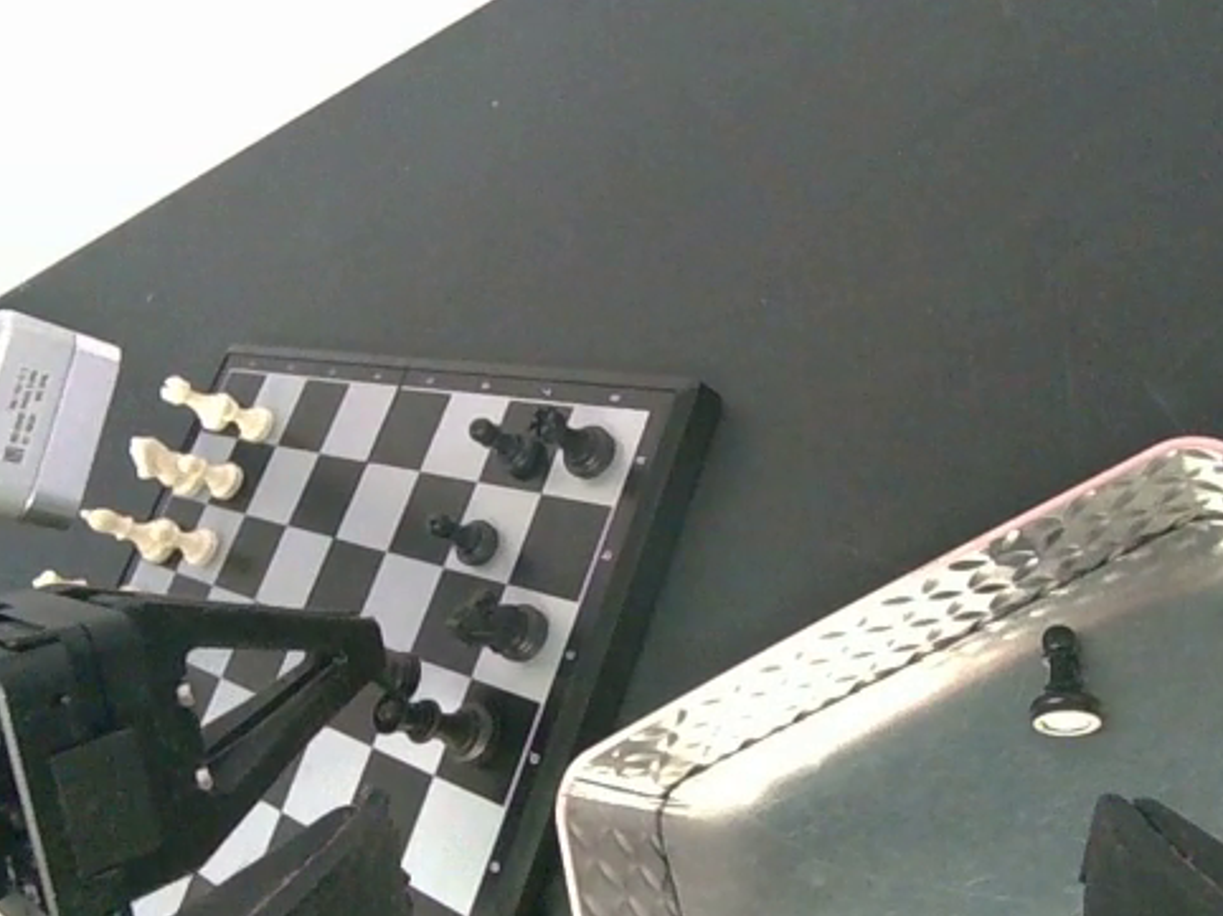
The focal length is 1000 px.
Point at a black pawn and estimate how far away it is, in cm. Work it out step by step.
Location: (526, 452)
Edges: (485, 420), (539, 470)
Size in pixels = √((539 − 485)² + (470 − 420)²) = 74 px
Actual size ≈ 2.5 cm
Distance from the camera = focal length × actual size / size in pixels = 1000 × 2.5 / 74 = 33.8 cm
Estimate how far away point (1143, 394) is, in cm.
25.1
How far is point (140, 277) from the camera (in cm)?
59.2
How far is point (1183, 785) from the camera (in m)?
0.213
